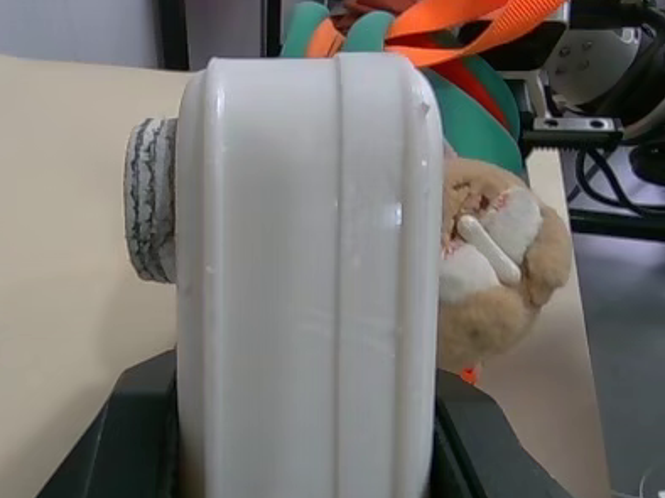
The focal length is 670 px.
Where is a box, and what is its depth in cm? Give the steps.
Location: (311, 346)
Edges: (178, 393), (434, 393)
Span in pixels = 434 - 178 = 256 px
Real span ≈ 2.6 cm
Depth = focal length · real span / span in pixels = 670 · 2.6 / 256 = 6.8 cm
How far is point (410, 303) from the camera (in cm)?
6.6
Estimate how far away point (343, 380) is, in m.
0.066
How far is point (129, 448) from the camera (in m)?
0.067
